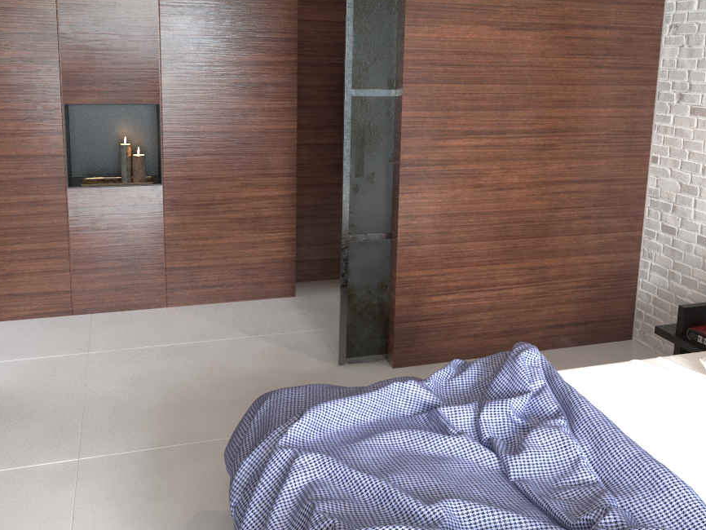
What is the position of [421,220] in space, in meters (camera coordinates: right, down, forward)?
(0.35, -0.23, 3.69)

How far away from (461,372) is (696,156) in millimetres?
2022

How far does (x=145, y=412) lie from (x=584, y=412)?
206 cm

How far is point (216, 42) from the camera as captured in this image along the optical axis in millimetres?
4292

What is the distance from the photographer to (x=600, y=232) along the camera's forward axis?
405cm

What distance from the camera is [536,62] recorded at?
363 cm

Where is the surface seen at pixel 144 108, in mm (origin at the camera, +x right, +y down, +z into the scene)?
(-1359, -1016, 4620)

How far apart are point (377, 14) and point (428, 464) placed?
222 centimetres

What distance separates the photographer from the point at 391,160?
3.65 m

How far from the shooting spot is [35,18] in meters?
3.96

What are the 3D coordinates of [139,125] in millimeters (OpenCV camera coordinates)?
(-1395, -907, 4645)

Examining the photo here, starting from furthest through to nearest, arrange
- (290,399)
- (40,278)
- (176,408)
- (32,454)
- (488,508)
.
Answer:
(40,278)
(176,408)
(32,454)
(290,399)
(488,508)

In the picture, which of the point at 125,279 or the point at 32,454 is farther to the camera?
the point at 125,279

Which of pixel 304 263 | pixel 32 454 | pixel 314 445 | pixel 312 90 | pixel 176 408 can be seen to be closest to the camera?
pixel 314 445

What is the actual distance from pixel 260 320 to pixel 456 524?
2865mm

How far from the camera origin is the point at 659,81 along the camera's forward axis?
3881 mm

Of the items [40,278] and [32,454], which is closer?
[32,454]

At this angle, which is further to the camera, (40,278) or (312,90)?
(312,90)

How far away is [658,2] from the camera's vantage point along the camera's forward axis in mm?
3755

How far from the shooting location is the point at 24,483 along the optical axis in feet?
9.32

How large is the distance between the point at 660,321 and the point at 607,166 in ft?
3.02

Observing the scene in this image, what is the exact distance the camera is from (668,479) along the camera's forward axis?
1.86m

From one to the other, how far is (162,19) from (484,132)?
2.03m
